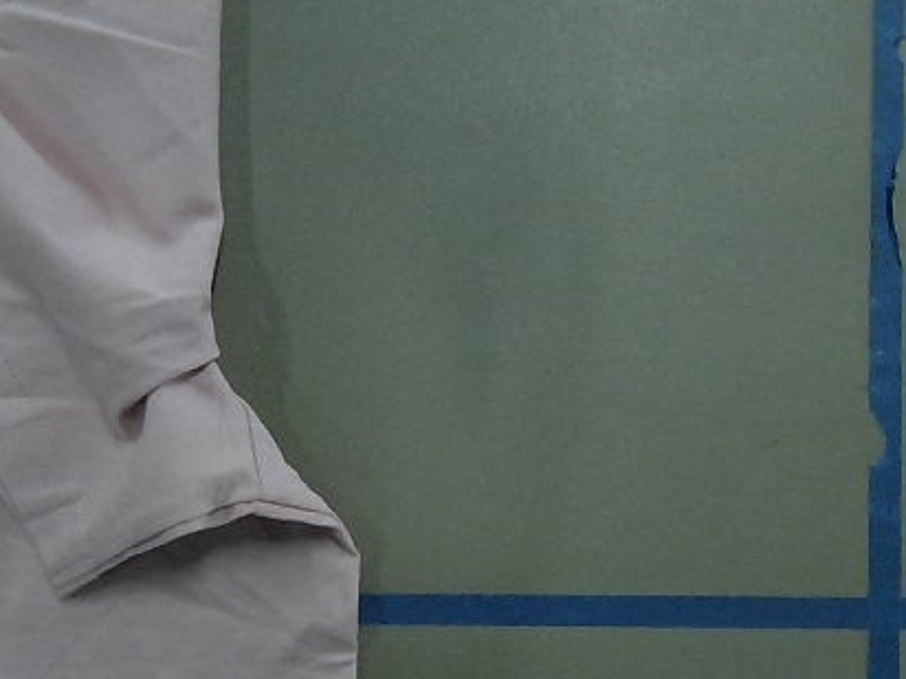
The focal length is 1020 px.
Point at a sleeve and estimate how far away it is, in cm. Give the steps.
Pixel: (18, 172)
Opposite edges: (3, 3), (103, 570)
Apparent span = √((103 - 3)² + (570 - 3)²) = 576 px
Real span ≈ 18.1 cm
Distance = focal length × real span / apparent span = 1020 × 18.1 / 576 = 32.1 cm
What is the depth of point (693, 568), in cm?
31.3
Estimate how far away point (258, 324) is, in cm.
31.8
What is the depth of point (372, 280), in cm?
31.7
